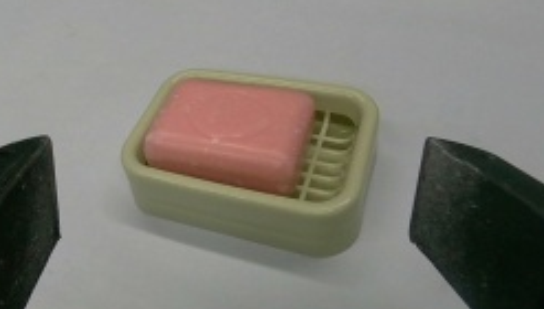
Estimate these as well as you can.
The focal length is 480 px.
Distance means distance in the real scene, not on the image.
How far do you reckon pixel column 437, row 23 is from pixel column 73, row 36?
Answer:
Roughly 273 millimetres
Along the viewing direction, how far away is the dish seen at column 249, row 157?
Answer:
Roughly 221 millimetres
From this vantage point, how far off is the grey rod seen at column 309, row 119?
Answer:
Not found
Quick one: depth of pixel column 507, row 96?
Answer:
Roughly 294 millimetres
Locate the soap and estimate the distance from the camera (millimetres).
Answer:
column 232, row 135, 227 millimetres
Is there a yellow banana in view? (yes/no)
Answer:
No
